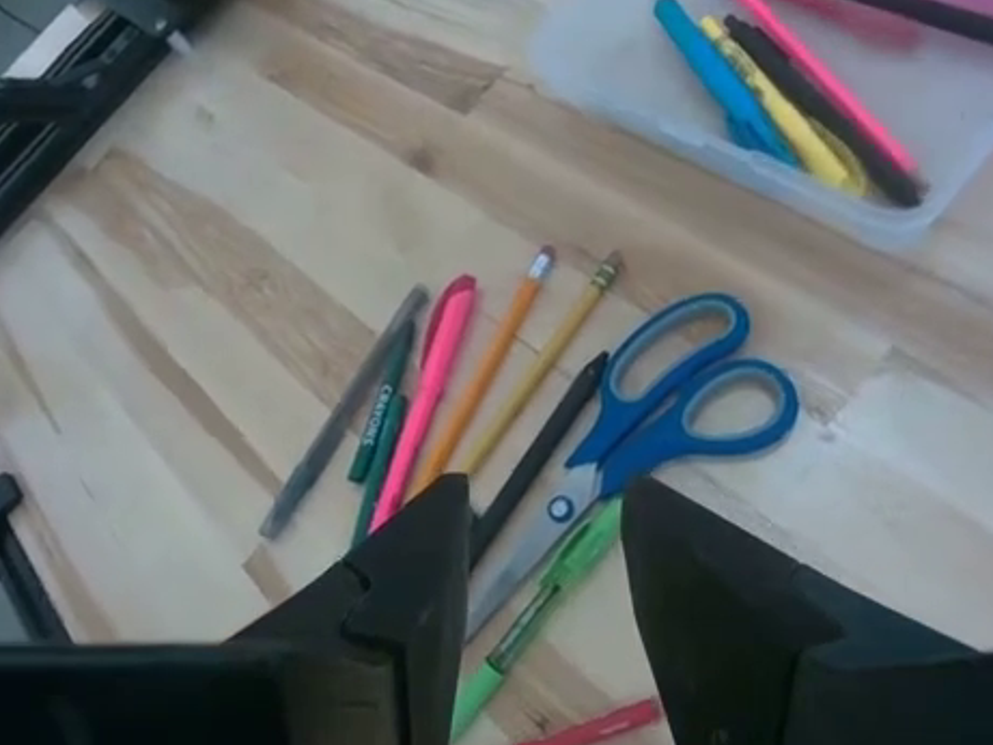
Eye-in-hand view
<question>Distance and direction, both horizontal and vertical, from the gripper's aim to the red pen at (638, 713)? I need it in millimetres.</question>
<answer>50 mm right and 154 mm down</answer>
<question>how much the gripper must go left-right, up-down and front-back for touching the green pen at (591, 541)? I need it in millimetres.</question>
<answer>36 mm right, 108 mm down and 152 mm forward</answer>
<question>whats the distance gripper tips -> the green marker at (395, 373)
I need it in millimetres.</question>
<answer>256 mm</answer>
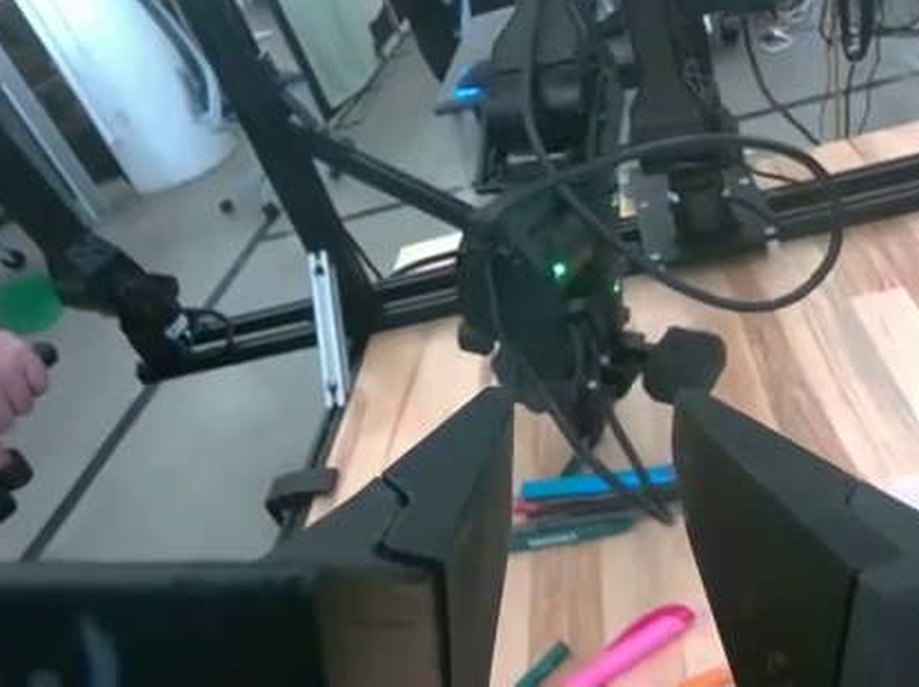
<question>Distance and direction, both horizontal and vertical, from the gripper's aim to the pink pen at (661, 628)? I need it in millimetres.</question>
<answer>65 mm right and 261 mm down</answer>
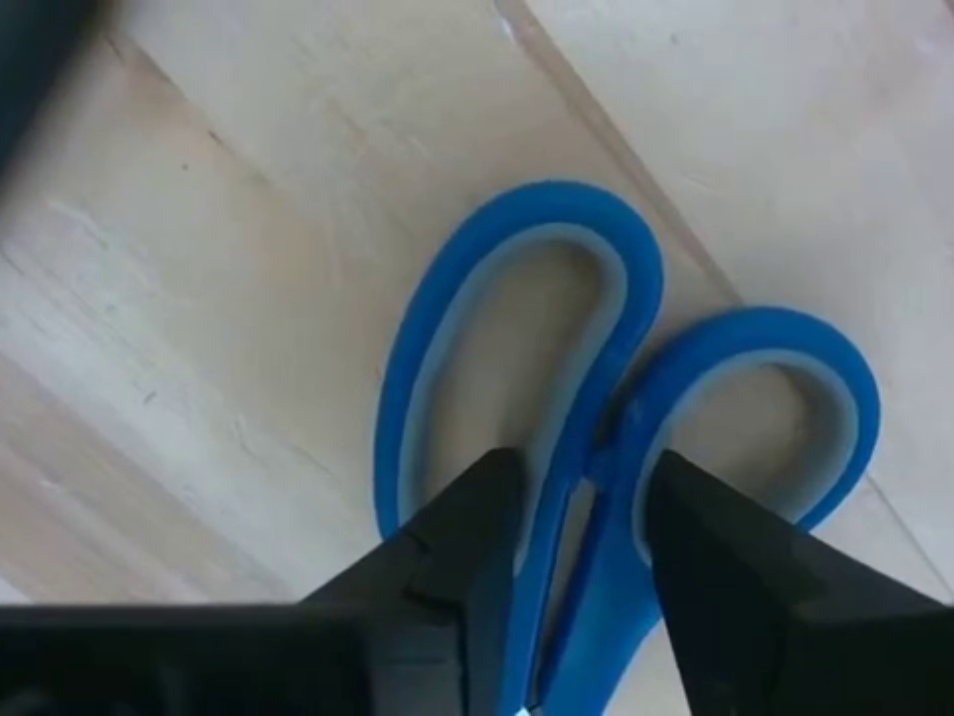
<question>Distance and direction, both horizontal and vertical, from the gripper's aim to the blue scissors at (573, 211)? I need it in millimetres.</question>
<answer>2 mm left and 44 mm up</answer>
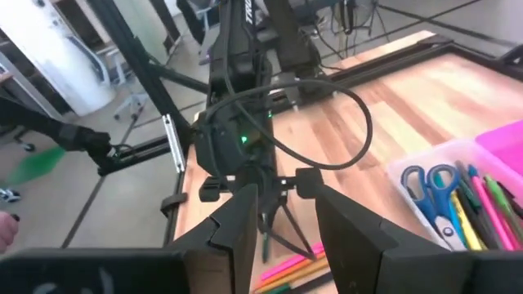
<question>Distance and direction, both horizontal and vertical, from the gripper's aim to the pink marker at (298, 258)? I need it in millimetres.</question>
<answer>43 mm right and 227 mm down</answer>
